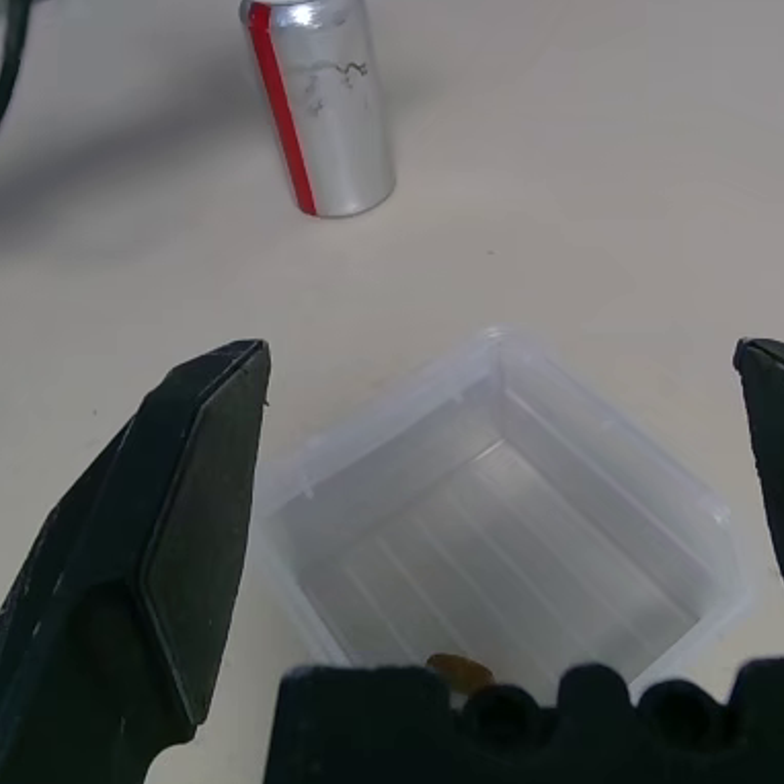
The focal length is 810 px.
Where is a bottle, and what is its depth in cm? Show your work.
Pixel: (321, 81)
Edge pixels: (265, 96), (375, 63)
Apparent span = √((375 - 265)² + (96 - 63)²) = 115 px
Actual span ≈ 5.2 cm
Depth = focal length × actual span / apparent span = 810 × 5.2 / 115 = 36.6 cm
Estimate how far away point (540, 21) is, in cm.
58.2
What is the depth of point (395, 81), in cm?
53.8
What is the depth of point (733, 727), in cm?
5.9
